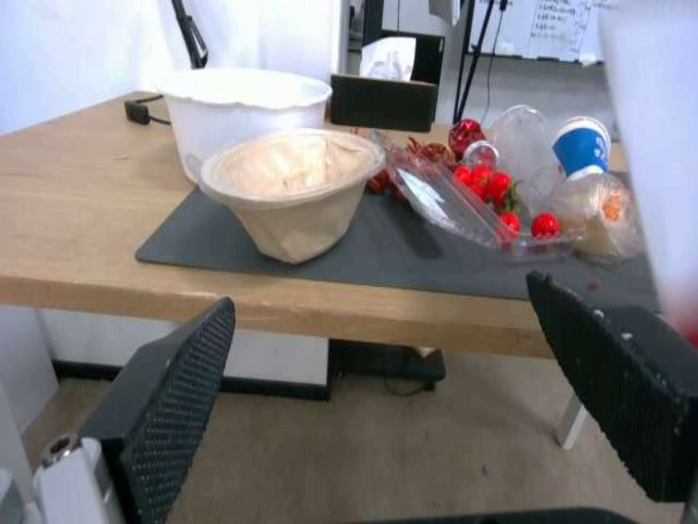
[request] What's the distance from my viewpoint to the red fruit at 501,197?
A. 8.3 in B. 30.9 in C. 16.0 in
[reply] C
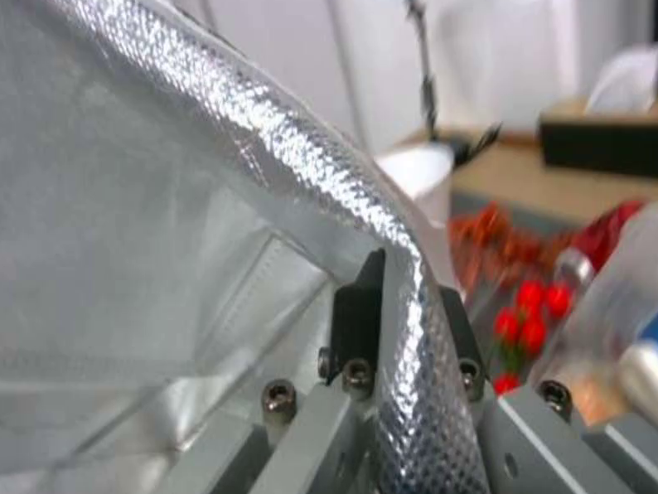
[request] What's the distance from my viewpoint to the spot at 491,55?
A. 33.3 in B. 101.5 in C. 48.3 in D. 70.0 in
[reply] A
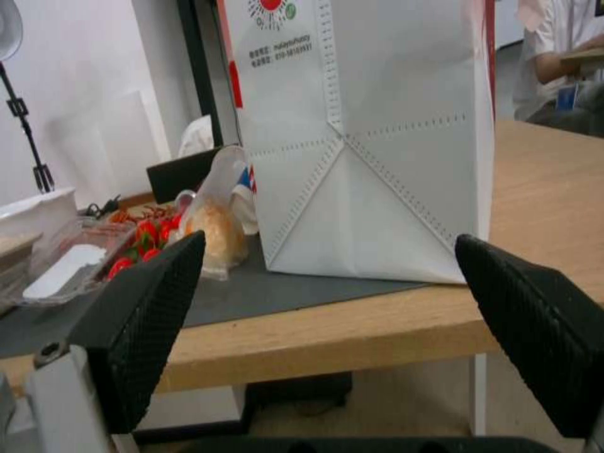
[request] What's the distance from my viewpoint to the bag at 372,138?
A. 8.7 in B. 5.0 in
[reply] A
